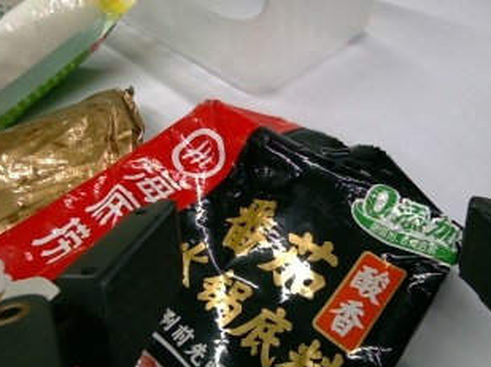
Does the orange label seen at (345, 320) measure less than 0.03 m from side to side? Yes
